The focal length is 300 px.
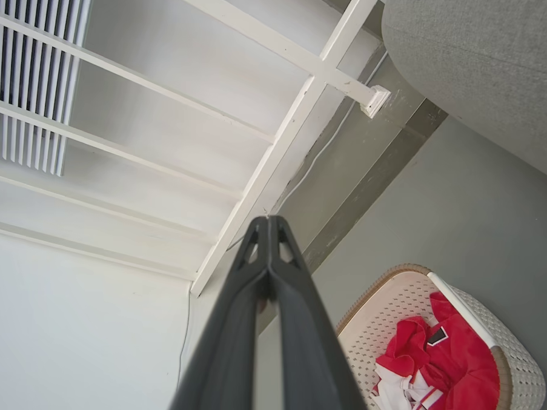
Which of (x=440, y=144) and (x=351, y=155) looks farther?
(x=351, y=155)

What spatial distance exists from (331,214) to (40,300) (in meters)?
0.910

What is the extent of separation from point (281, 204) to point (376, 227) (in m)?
0.424

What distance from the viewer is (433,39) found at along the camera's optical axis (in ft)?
0.882

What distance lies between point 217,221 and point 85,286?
496 millimetres

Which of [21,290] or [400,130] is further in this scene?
[21,290]

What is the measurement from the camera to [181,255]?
1.068 meters

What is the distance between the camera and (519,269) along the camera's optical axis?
1.395 feet

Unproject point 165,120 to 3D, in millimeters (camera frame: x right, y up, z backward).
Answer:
(-350, 275, -940)

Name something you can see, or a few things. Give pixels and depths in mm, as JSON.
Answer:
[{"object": "laundry basket", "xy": [386, 312], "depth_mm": 497}]

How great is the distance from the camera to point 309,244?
32.05 inches

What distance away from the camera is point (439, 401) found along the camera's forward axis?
40.0 centimetres

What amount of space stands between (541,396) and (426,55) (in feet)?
1.303

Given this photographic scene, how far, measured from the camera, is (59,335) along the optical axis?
88.1cm

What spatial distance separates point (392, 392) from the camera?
0.483 meters

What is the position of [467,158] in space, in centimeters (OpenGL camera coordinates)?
(35.6, 8.5, -55.7)

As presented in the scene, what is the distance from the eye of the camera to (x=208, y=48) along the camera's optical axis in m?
0.840

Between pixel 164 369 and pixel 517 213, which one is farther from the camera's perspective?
pixel 164 369
